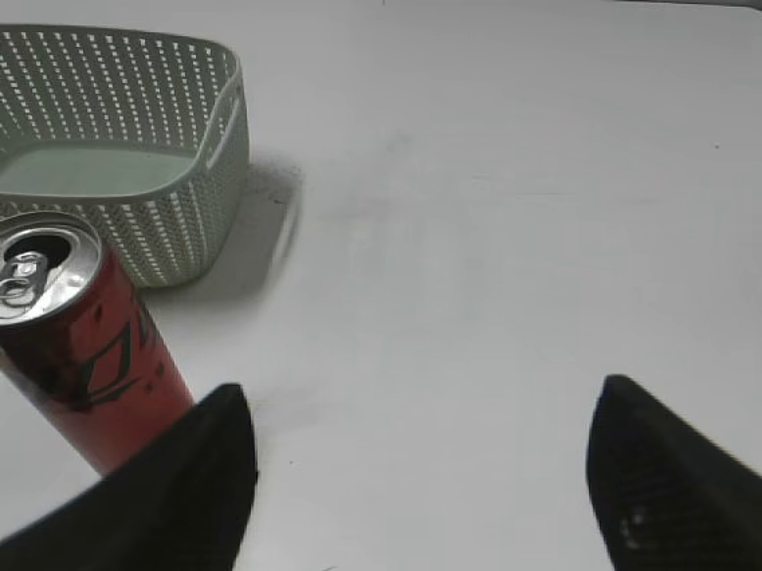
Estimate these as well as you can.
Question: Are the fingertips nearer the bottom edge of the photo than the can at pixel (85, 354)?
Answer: Yes.

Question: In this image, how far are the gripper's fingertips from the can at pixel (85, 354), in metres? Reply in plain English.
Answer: The can at pixel (85, 354) sits 0.169 meters from the gripper's fingertips.

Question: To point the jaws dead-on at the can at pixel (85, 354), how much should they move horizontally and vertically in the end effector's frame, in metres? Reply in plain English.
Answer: The in-plane displacement from the gripper axis to the can at pixel (85, 354) amounts to 0.120 meters left and 0.043 meters down.

